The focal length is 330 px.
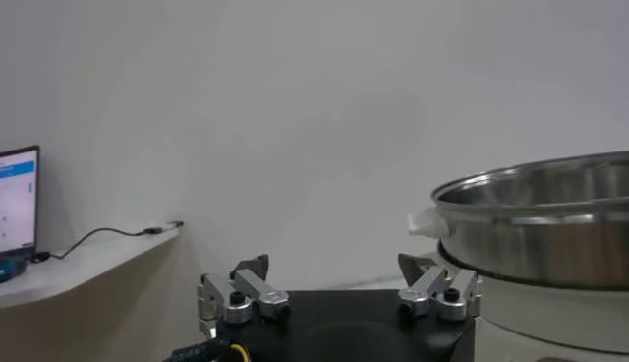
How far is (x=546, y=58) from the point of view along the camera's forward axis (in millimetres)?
656

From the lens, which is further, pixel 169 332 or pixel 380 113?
pixel 169 332

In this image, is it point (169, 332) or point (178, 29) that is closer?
point (178, 29)

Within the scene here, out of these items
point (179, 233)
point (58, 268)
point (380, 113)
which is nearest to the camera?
point (58, 268)

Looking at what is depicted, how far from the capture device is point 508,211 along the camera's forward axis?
286 millimetres

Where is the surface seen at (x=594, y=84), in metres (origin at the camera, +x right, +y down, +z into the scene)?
(0.568, -0.207, 0.653)

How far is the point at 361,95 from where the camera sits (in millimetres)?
690

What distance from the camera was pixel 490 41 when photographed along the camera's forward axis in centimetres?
66.3

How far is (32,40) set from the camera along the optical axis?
721 millimetres

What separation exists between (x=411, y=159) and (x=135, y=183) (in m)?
0.622

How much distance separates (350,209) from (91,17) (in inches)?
27.93

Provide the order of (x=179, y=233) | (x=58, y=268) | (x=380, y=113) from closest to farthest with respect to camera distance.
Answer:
(x=58, y=268) → (x=380, y=113) → (x=179, y=233)

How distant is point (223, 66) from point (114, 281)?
564mm

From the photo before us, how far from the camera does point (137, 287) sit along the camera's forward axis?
30.11 inches

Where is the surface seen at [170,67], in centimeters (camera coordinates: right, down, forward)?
(-31.7, -26.1, 70.9)

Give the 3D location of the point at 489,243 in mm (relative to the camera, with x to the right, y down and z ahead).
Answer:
(168, 55, 308)

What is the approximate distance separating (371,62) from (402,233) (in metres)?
0.373

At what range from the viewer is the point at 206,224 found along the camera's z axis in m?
0.738

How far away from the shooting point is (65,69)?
0.723 metres

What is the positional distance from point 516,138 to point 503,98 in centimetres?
8.7

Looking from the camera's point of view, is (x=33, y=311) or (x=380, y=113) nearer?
(x=380, y=113)

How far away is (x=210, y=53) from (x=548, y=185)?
67.6cm

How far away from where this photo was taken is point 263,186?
72.2cm
